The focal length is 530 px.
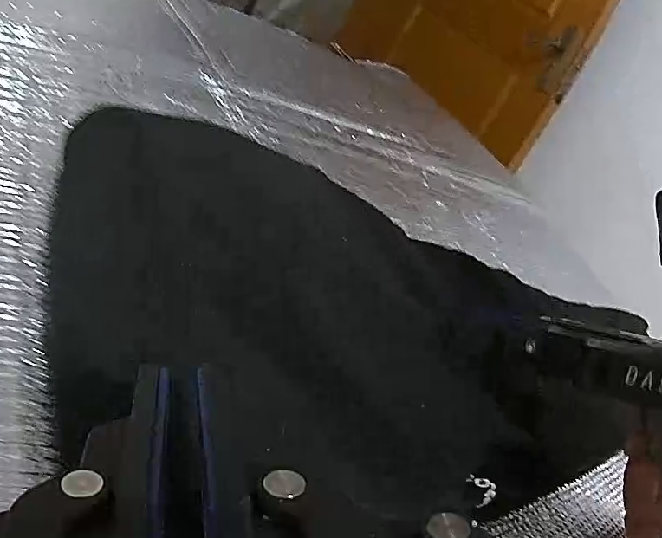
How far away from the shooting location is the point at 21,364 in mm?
149

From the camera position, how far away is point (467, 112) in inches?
54.15

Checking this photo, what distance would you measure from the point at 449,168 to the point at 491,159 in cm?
20.2

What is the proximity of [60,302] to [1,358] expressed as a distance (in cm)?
3.0

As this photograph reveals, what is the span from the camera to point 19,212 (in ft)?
0.638

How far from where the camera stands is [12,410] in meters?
0.137

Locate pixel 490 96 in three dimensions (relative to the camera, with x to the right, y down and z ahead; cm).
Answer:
(44.0, -43.3, 130.9)

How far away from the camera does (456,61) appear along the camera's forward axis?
1.420 metres

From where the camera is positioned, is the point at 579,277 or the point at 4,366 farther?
the point at 579,277

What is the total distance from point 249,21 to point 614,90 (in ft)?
3.439

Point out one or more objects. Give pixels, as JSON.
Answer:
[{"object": "black garment", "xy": [275, 256]}]

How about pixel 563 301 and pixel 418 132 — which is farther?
pixel 418 132

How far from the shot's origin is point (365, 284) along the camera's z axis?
257mm

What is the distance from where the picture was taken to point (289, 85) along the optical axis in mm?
497

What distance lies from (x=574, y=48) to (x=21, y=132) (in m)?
1.226

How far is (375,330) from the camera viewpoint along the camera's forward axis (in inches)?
9.48

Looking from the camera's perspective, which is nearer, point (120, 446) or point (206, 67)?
point (120, 446)

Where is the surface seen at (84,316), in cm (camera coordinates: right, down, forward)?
(-8.1, 1.7, 16.4)
